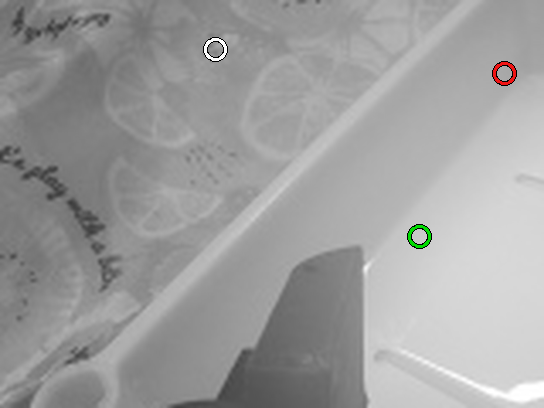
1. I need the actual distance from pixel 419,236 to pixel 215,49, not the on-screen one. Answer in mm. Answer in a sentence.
That's roughly 92 millimeters.
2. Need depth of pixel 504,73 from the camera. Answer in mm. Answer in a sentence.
Pixel 504,73 sits about 207 millimeters away.
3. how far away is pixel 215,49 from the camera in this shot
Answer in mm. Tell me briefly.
237 millimeters or so.
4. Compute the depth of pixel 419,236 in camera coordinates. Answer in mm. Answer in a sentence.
Pixel 419,236 sits about 185 millimeters away.
